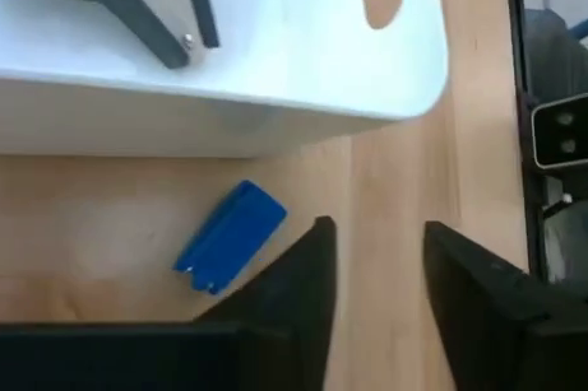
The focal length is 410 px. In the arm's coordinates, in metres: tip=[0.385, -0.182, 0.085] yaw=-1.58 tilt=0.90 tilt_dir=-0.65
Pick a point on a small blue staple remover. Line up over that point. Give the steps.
Small blue staple remover: at (228, 236)
Going straight down, the gripper lands at: (234, 266)
Gap right in the image ≈ -0.013 m
Gap up in the image ≈ 0.009 m
Image right, in the arm's axes = (cos(yaw), sin(yaw)) = (cos(-1.58), sin(-1.58)) = (-0.009, -1.000)
Image up, in the arm's axes = (-sin(yaw), cos(yaw)) = (1.000, -0.009)
Move = gap right × image right + gap up × image up = -0.013 × (-0.009, -1.000) + 0.009 × (1.000, -0.009) = (0.009, 0.013) m
Goal = tip + move = (0.385, -0.182) + (0.009, 0.013) = (0.394, -0.169) m
Distance to move = √(0.009² + 0.013²) = 0.016 m
Lined up already (within 0.02 m)? 0.016 < 0.02, so yes
